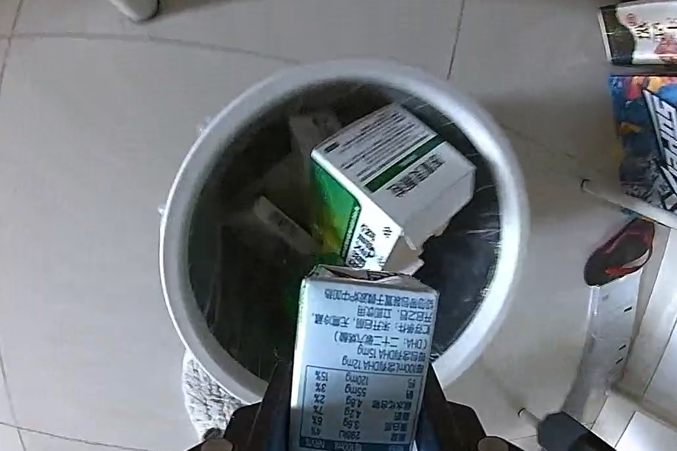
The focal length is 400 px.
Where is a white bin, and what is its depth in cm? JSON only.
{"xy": [504, 217], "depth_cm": 27.7}
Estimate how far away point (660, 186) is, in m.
0.543
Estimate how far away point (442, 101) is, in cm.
23.4
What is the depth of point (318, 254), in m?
0.322
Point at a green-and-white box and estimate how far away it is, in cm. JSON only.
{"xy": [385, 175], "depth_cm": 23.5}
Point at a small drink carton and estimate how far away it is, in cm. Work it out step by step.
Position in the image: (357, 411)
Endpoints: (289, 411), (416, 425)
Size in the image = √((416 − 289)² + (425 − 411)²) = 128 px
Real size ≈ 3.2 cm
Distance from the camera = focal length × real size ÷ size in the image = 400 × 3.2 ÷ 128 = 10.0 cm
